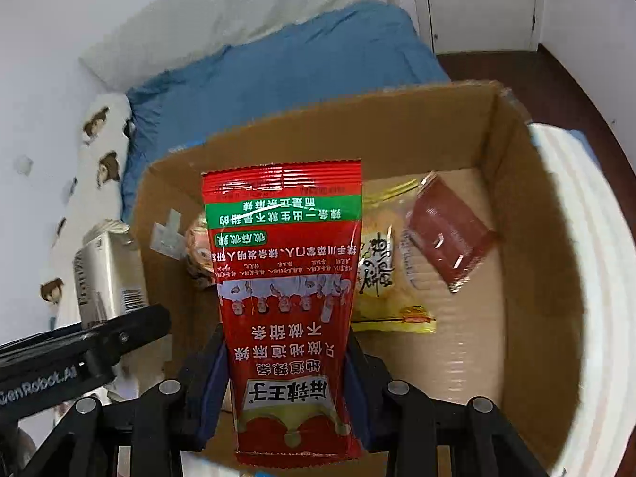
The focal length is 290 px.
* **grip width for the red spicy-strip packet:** 0.044m.
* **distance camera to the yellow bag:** 0.202m.
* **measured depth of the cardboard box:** 0.162m.
